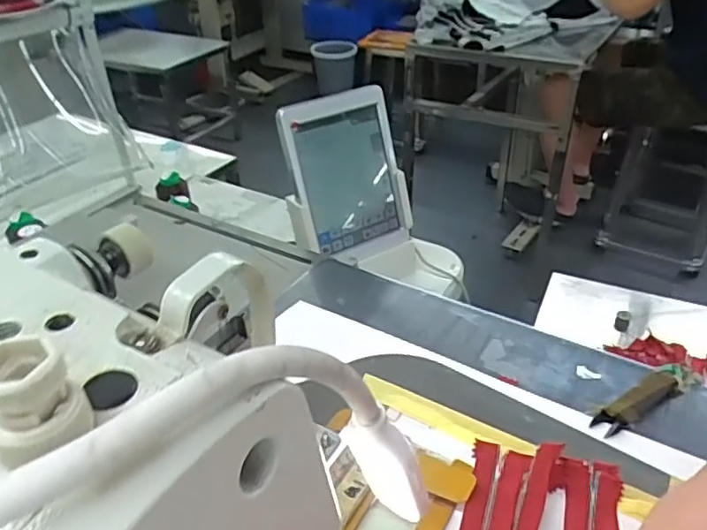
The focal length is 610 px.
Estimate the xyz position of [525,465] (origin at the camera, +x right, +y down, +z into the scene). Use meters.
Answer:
(0.122, 0.141, 0.428)

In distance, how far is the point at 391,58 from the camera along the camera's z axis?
264.2 cm

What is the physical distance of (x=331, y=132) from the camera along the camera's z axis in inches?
28.80

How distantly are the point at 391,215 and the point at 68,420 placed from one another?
0.689m

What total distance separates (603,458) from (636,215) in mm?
2143

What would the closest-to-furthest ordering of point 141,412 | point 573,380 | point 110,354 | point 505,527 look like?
point 141,412 < point 110,354 < point 505,527 < point 573,380

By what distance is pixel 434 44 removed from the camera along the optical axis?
1.698 metres

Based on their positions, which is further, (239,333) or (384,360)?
(384,360)

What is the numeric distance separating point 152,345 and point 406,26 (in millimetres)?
2571

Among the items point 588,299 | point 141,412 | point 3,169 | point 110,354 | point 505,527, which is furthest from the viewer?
point 588,299

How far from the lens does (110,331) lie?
0.159m

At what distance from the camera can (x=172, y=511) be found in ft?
0.405

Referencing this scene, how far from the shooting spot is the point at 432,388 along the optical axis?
0.494 m

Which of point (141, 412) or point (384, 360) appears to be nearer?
point (141, 412)

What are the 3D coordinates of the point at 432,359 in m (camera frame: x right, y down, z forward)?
(0.068, 0.081, 0.519)

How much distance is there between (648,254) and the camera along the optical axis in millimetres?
2164

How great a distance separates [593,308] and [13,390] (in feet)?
3.608

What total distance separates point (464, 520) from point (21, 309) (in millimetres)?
321

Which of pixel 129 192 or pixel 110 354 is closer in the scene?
pixel 110 354

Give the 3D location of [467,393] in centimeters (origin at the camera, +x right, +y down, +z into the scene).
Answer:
(9.2, 10.4, 48.9)

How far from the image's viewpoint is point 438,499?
39.8cm

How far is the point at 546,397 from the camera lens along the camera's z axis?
0.485m

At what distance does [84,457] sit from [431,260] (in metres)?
0.740
